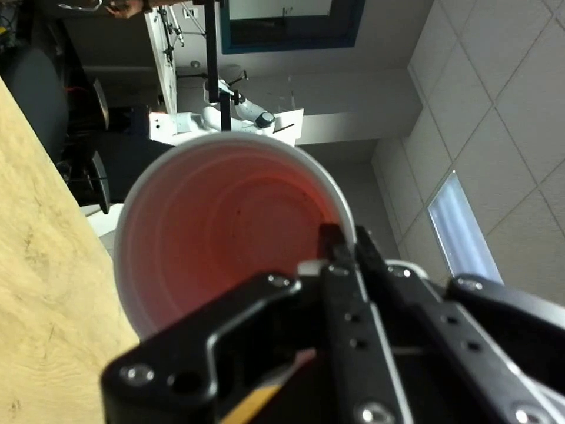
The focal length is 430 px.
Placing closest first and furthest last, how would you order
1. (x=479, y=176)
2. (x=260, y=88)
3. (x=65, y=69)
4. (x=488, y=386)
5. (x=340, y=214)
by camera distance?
(x=488, y=386)
(x=340, y=214)
(x=65, y=69)
(x=479, y=176)
(x=260, y=88)

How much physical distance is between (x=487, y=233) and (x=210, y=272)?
12.348ft

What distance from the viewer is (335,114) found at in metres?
4.298

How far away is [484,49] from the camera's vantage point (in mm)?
3423

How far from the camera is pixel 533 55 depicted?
296.9 centimetres

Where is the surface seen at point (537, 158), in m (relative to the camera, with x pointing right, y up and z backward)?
(1.712, 0.363, -3.017)

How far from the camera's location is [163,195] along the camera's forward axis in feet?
0.611

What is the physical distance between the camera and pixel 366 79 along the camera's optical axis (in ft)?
14.736

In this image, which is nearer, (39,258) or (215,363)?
(215,363)

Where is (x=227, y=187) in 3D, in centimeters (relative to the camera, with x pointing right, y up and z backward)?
(-2.7, 1.2, -21.0)

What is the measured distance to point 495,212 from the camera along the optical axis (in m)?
3.464

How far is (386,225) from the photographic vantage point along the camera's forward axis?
5390 mm

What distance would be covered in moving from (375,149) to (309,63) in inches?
65.68

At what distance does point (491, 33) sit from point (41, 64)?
308.7 centimetres

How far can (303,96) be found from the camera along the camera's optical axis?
14.281 feet

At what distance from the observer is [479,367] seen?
8.3 cm

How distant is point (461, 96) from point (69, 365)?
3868 millimetres

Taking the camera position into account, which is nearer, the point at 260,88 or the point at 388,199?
the point at 260,88

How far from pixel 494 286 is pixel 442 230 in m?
4.373

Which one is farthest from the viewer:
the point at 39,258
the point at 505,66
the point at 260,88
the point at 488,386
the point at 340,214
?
the point at 260,88

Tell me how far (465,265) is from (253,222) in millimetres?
4077

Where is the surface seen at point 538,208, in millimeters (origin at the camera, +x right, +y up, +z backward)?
(1736, 22, -3053)

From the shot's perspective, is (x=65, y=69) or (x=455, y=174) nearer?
(x=65, y=69)
